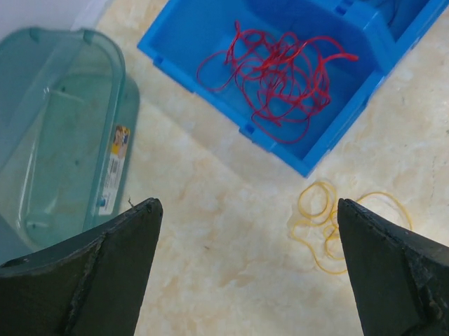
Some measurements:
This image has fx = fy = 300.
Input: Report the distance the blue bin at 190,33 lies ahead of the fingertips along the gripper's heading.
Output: approx. 29 cm
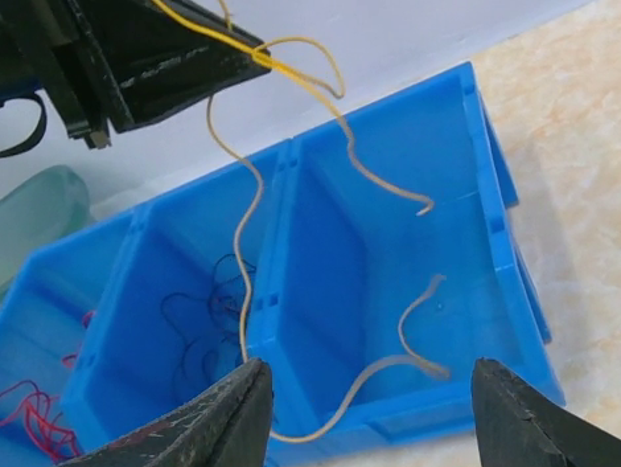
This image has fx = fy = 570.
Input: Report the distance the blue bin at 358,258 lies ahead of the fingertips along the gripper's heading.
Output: approx. 25 cm
